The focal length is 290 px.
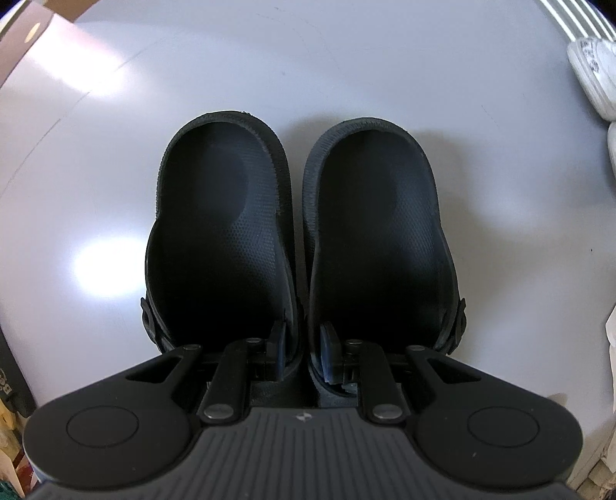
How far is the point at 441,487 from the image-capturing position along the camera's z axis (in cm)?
3.4

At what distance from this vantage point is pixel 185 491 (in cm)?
3.3

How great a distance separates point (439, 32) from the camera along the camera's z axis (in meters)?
0.165

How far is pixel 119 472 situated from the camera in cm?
3.2
